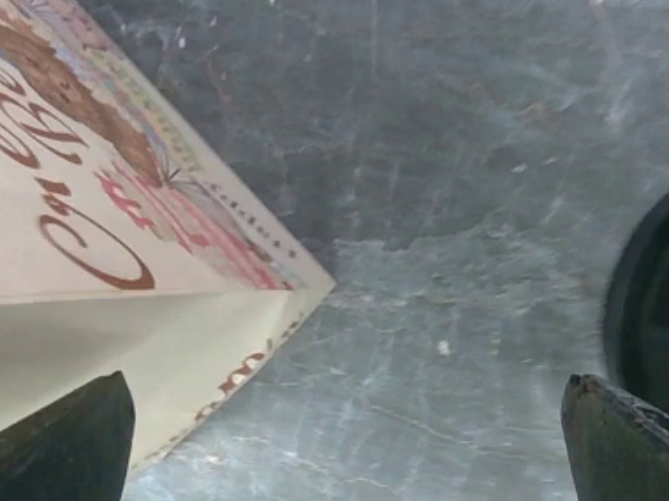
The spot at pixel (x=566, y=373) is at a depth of 289 millimeters.
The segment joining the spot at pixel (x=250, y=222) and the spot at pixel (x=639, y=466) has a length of 198 millimeters.
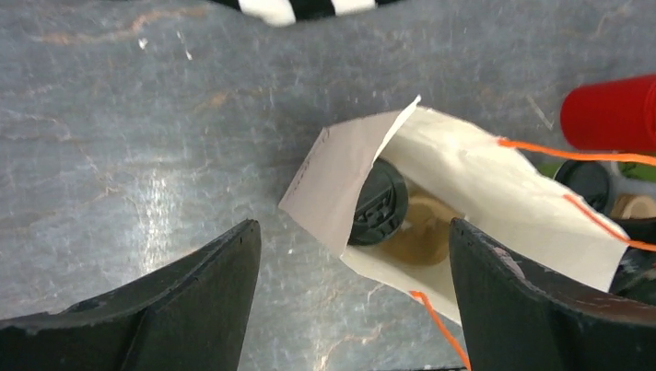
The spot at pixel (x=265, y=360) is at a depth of 505 millimeters.
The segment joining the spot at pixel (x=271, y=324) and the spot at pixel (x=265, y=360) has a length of 46 millimeters.
